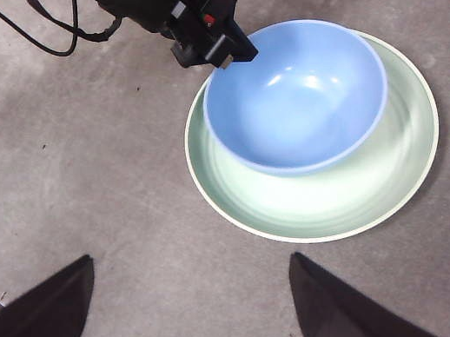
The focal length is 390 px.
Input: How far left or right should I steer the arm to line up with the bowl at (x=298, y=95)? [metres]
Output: Should be 0.099 m to the right.
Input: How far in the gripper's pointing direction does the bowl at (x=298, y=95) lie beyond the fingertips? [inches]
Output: 10.2 in ahead.
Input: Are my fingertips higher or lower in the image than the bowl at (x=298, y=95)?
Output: The fingertips are lower in the image.
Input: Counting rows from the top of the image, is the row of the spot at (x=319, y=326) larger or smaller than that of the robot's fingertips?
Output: The row number is larger for the spot at (x=319, y=326).
